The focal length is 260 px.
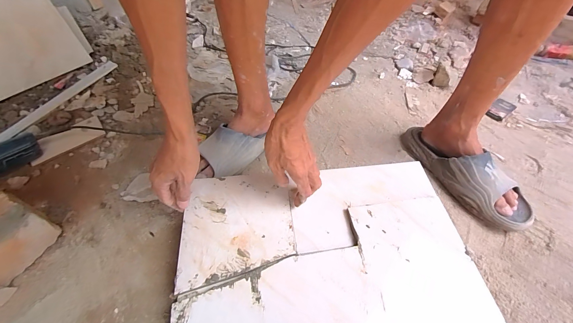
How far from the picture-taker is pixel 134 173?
2.065 ft

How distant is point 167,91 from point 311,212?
317 mm

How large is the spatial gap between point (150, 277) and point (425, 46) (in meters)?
1.20

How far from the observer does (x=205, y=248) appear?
44.5 cm

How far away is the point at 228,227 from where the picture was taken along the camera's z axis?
0.47 metres

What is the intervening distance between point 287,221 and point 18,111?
89.5 centimetres

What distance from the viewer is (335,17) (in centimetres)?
28.7

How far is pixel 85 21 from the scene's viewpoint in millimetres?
1020

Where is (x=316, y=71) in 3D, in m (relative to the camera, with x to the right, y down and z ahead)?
(0.037, -0.110, 0.319)

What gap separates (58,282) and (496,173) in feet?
2.84

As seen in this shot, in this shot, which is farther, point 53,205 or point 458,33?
point 458,33

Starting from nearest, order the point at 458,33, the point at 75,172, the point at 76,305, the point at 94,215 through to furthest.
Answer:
the point at 76,305
the point at 94,215
the point at 75,172
the point at 458,33

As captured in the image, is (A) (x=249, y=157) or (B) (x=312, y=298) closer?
(B) (x=312, y=298)

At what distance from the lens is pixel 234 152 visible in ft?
1.89

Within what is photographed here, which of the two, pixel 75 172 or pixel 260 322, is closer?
pixel 260 322

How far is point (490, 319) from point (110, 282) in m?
0.63

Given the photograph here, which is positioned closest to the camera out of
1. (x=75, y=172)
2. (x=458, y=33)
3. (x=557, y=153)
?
(x=75, y=172)

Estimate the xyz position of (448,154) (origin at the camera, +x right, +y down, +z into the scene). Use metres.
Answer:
(0.368, -0.016, 0.590)

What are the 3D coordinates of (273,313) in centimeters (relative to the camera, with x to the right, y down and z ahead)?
(-1.9, 22.9, 39.1)

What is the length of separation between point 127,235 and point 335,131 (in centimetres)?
54.0

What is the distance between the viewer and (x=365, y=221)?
482 millimetres

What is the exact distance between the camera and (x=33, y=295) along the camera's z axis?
451mm

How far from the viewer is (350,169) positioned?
1.832ft
